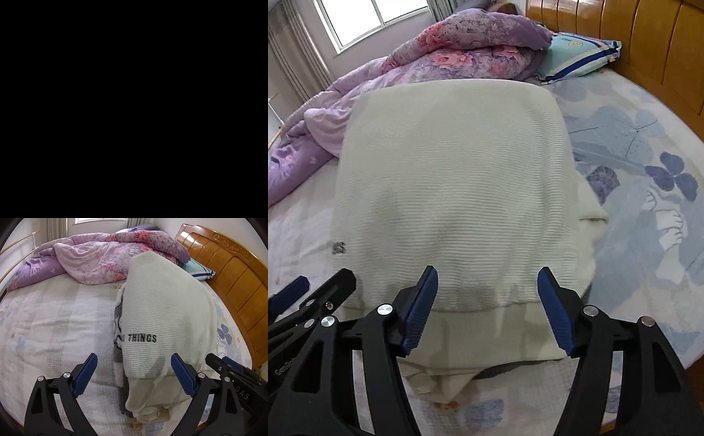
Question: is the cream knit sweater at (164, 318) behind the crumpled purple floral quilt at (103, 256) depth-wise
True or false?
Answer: False

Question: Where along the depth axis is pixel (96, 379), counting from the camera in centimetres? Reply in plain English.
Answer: Somewhere near 25.0 centimeters.

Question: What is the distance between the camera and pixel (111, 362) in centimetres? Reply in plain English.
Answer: Around 28.5 centimeters.

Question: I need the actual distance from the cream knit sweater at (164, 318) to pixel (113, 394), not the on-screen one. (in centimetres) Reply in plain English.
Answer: Close to 24.4 centimeters.

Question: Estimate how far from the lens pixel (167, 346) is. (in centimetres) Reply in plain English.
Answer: I'd say 13.2 centimeters.

